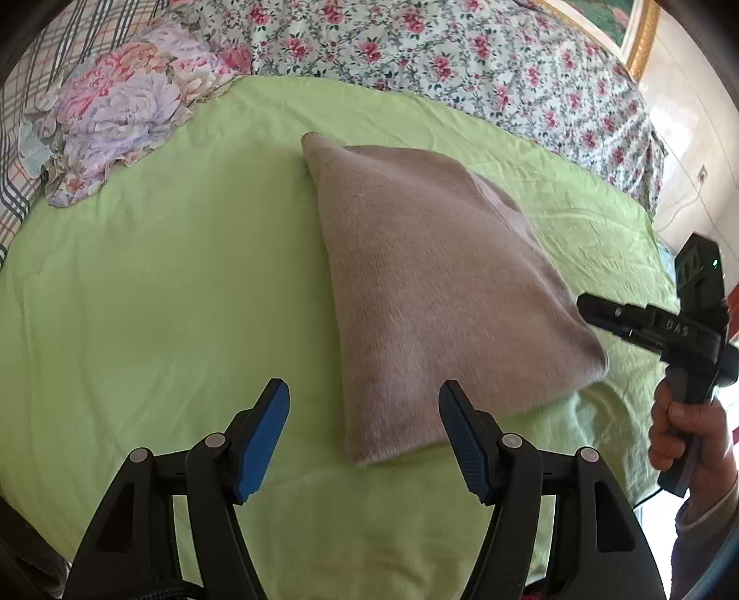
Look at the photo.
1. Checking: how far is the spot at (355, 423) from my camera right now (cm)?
13.1 cm, roughly.
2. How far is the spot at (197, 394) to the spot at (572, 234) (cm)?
55.0 cm or so.
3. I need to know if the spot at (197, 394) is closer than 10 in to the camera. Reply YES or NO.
YES
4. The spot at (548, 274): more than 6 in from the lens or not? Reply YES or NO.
YES
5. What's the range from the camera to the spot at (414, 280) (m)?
About 0.155 m from the camera.
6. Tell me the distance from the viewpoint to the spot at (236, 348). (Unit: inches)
The spot at (236, 348) sits about 6.5 in away.
